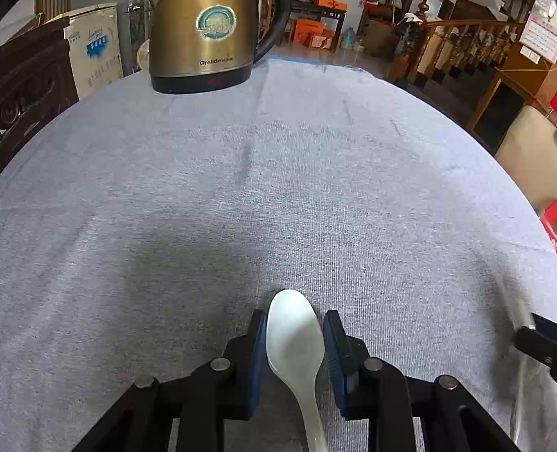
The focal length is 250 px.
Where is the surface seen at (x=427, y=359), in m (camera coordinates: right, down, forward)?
(0.091, 0.079, 0.118)

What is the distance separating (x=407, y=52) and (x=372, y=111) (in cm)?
294.8

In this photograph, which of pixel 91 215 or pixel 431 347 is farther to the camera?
pixel 91 215

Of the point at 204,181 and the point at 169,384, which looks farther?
the point at 204,181

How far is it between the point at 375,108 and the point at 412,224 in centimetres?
22.1

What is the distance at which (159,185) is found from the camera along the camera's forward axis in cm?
17.9

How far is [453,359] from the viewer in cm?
11.7

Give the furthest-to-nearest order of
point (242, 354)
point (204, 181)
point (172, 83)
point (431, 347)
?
point (172, 83)
point (204, 181)
point (431, 347)
point (242, 354)

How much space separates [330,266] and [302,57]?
3.18 metres

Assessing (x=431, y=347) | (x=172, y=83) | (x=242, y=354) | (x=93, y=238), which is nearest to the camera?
(x=242, y=354)

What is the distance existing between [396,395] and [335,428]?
65 millimetres

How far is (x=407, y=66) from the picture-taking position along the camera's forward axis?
2.22m

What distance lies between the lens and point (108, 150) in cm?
20.5

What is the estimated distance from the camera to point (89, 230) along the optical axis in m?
0.15

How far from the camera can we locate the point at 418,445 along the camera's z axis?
8.3cm

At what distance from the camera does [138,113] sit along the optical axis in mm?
251

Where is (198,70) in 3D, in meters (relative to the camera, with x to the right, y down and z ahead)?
(-0.103, -0.202, 0.267)

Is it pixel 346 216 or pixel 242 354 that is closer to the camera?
pixel 242 354

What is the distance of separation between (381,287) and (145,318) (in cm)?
14.3

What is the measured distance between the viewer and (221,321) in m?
0.12

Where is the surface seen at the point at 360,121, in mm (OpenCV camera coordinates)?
(99, -132, 281)

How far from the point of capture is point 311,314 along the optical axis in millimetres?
128

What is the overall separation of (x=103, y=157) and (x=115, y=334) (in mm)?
176
